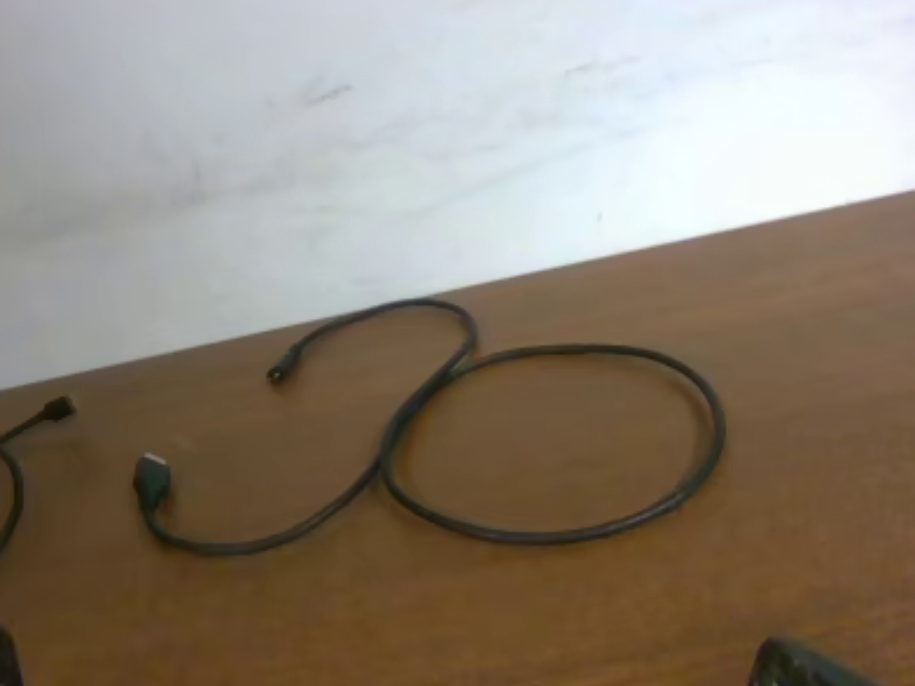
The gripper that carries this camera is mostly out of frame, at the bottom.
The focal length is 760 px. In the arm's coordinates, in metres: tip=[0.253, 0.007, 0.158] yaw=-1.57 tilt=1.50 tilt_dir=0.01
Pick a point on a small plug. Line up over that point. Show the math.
Small plug: pixel (150, 479)
Spot straight below the gripper: below the image
Offset right in the image ~ -0.191 m
Offset up in the image ~ 0.306 m
Image right, in the arm's axes = (cos(yaw), sin(yaw)) = (cos(-1.57), sin(-1.57)) = (0.001, -1.000)
Image up, in the arm's axes = (-sin(yaw), cos(yaw)) = (1.000, 0.001)
Move = offset right * image right + offset up * image up = -0.191 * (0.001, -1.000) + 0.306 * (1.000, 0.001) = (0.306, 0.191) m
New position = tip + move = (0.253, 0.007) + (0.306, 0.191) = (0.559, 0.198) m
Distance to move = sqrt(0.306**2 + 0.191**2) = 0.361 m
Lined up to begin with (within 0.02 m)? 0.361 >= 0.02, so no
